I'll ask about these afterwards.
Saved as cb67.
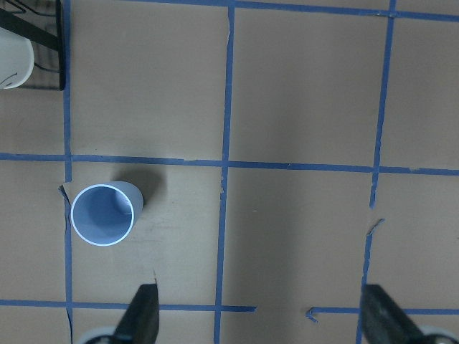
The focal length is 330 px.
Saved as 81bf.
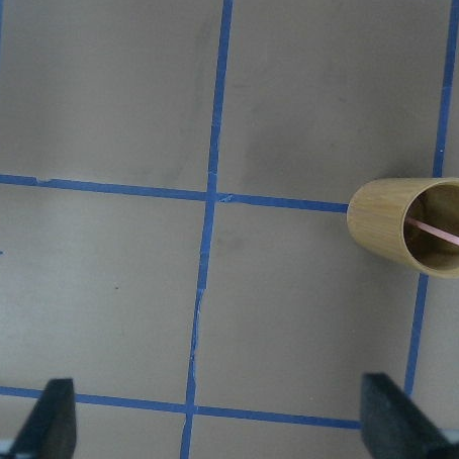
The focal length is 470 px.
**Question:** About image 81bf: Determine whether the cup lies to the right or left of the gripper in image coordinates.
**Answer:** right

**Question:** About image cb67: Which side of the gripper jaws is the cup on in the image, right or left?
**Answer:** left

